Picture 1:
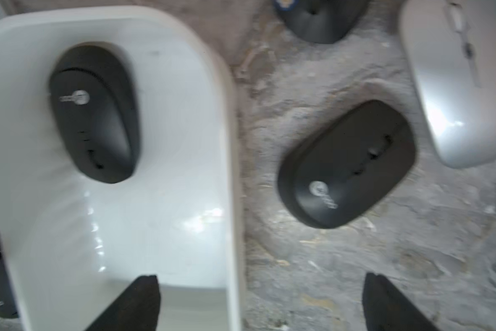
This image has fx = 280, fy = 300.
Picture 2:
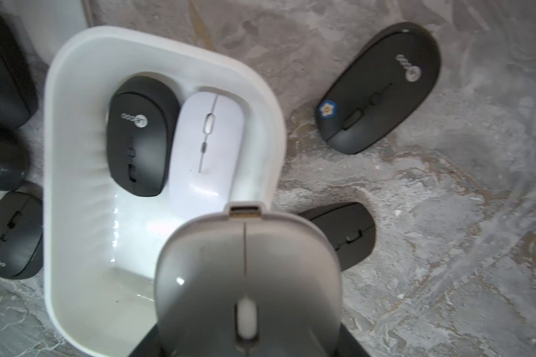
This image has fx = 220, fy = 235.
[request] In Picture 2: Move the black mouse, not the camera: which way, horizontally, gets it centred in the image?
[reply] Left.
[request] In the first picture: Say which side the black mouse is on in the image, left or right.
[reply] Left.
